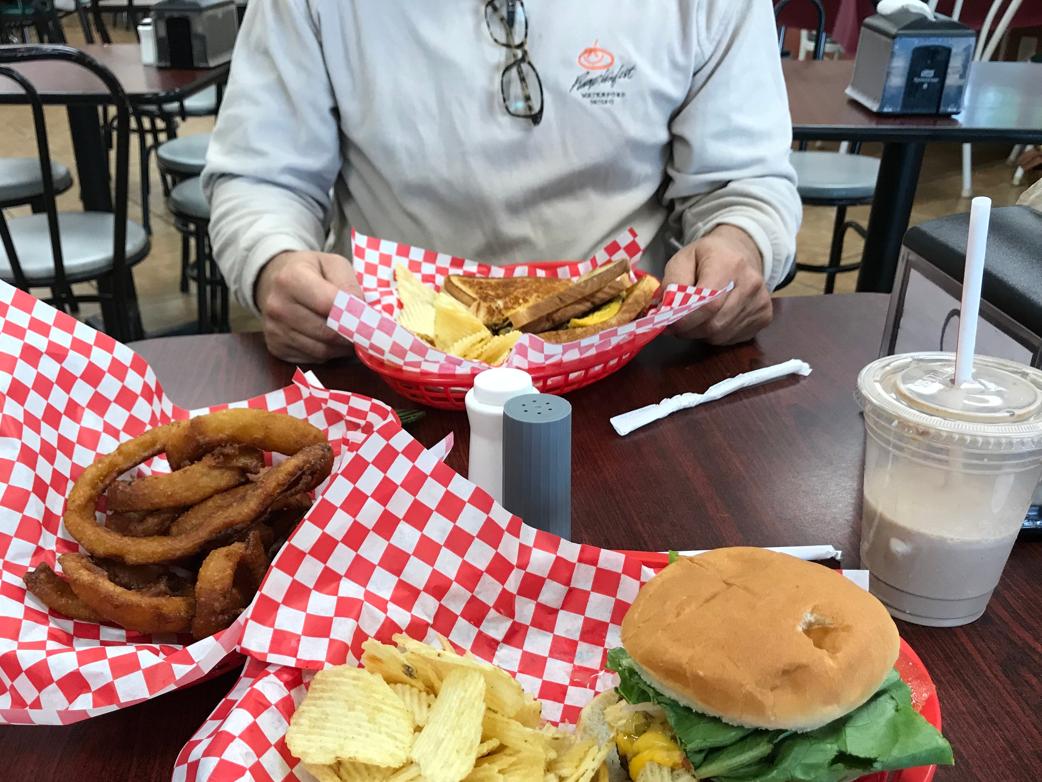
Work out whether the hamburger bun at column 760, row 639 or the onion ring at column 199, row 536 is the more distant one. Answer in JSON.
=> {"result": "onion ring"}
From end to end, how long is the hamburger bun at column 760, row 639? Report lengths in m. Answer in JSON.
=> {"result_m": 0.117}
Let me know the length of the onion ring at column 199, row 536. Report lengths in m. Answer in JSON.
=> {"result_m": 0.147}
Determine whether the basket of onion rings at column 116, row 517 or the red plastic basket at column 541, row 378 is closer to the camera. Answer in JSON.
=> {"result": "basket of onion rings"}
